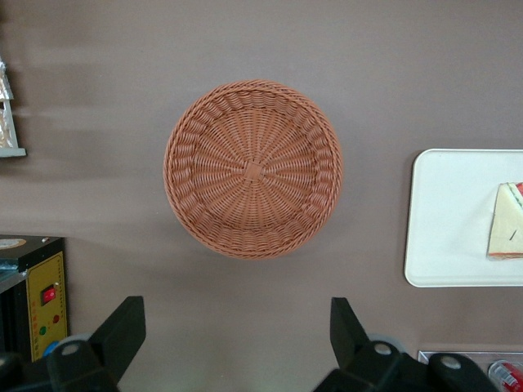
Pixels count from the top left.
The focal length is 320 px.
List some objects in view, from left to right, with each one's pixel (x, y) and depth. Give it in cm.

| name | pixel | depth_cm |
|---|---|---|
| black and yellow machine | [33, 316] | 49.4 |
| round wicker basket | [252, 169] | 56.1 |
| white rectangular tray | [453, 193] | 59.0 |
| cake slice | [506, 241] | 57.0 |

